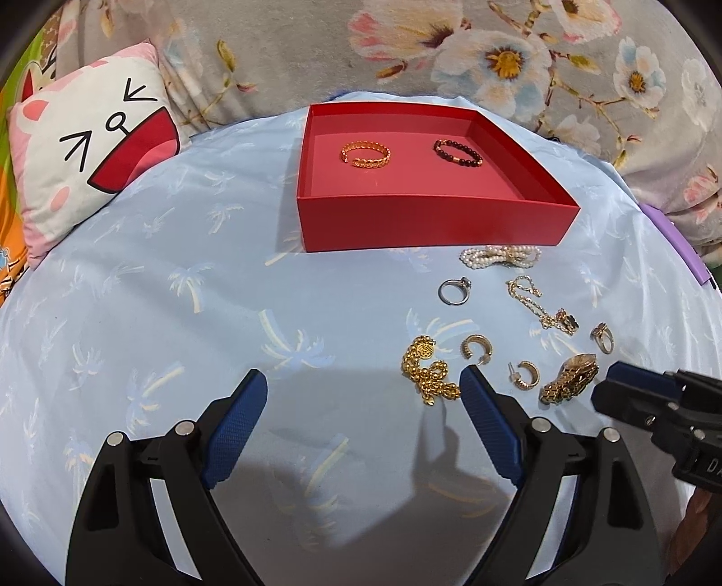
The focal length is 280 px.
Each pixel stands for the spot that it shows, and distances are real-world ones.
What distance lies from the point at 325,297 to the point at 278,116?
412 mm

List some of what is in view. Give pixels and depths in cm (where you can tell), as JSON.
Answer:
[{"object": "cat-face pillow", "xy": [90, 149]}, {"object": "pearl bracelet", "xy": [498, 255]}, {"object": "pale blue cloth", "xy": [180, 280], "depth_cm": 17.8}, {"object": "silver ring", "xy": [455, 290]}, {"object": "floral blanket", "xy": [406, 45]}, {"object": "gold bangle", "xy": [365, 154]}]

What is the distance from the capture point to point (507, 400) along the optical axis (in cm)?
8.2

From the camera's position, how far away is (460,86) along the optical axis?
0.360 m

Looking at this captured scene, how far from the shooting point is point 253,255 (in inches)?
7.83

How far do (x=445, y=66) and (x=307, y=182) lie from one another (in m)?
0.346

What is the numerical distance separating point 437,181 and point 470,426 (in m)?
0.243

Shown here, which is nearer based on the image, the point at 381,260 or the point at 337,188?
the point at 381,260

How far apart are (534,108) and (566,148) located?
10.0 cm

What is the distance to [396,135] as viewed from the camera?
0.341 meters

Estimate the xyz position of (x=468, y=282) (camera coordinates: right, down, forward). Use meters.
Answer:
(0.074, -0.007, 0.181)

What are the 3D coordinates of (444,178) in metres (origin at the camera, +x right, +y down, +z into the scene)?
(0.091, -0.126, 0.278)

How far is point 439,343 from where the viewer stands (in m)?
0.152

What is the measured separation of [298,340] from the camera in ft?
0.494

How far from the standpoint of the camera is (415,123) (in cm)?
33.8

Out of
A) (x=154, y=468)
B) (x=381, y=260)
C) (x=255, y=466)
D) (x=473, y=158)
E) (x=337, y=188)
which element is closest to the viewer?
(x=154, y=468)

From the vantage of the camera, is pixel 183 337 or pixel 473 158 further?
pixel 473 158

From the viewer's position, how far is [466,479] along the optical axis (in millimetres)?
99
